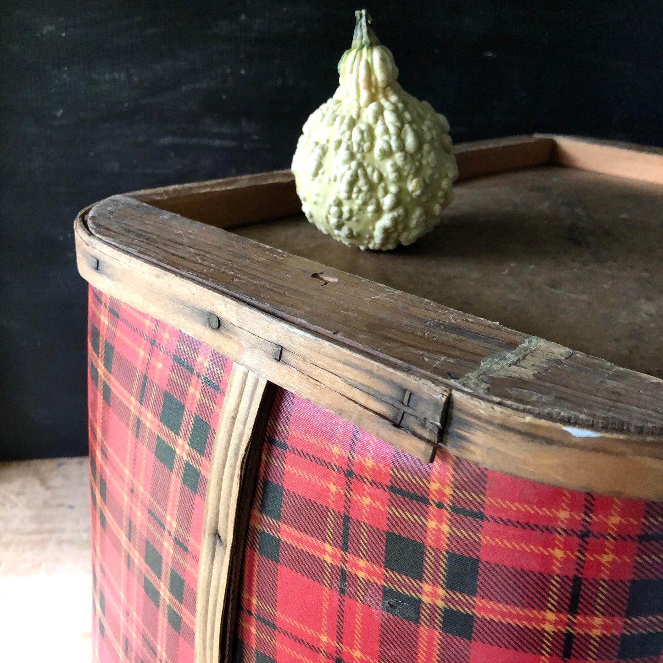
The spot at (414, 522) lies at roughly 426 millimeters from the camera.
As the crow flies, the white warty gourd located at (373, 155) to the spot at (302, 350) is 140 millimeters.
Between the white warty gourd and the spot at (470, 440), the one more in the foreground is the spot at (470, 440).
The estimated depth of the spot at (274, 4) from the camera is 779 millimeters.
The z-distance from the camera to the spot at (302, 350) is 436 millimeters.
